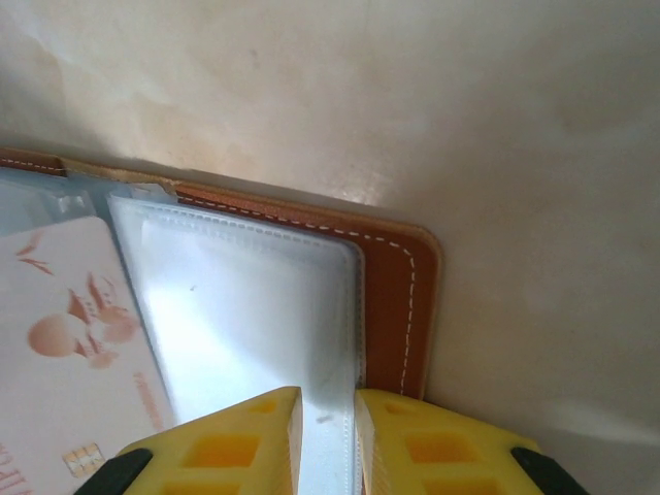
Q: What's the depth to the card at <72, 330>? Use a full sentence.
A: The distance between the lens and the card at <72, 330> is 10.2 cm.
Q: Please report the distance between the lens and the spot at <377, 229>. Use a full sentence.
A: From the lens, the spot at <377, 229> is about 7.1 cm away.
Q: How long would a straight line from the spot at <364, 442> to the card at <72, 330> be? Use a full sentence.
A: The spot at <364, 442> and the card at <72, 330> are 7.7 cm apart.
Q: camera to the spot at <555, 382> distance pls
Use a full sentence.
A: The photo places the spot at <555, 382> at a depth of 7.1 cm.
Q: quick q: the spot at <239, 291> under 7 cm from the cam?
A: No
